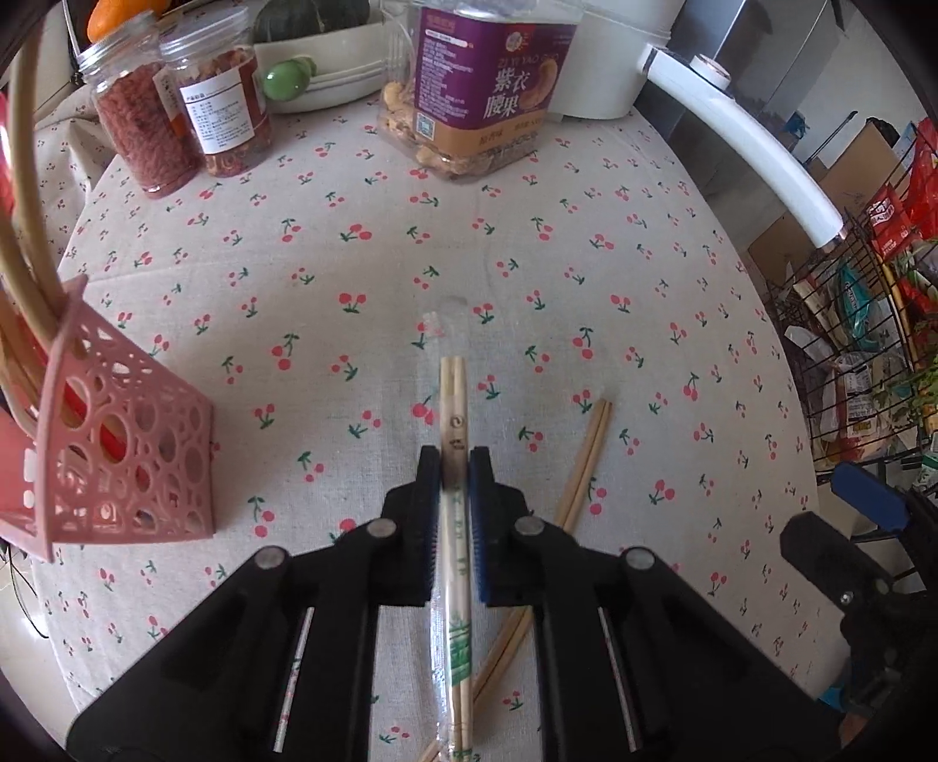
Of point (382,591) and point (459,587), point (459,587) is lower.
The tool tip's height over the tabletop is 2.1 cm.
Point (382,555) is 7.0 cm above the tabletop.
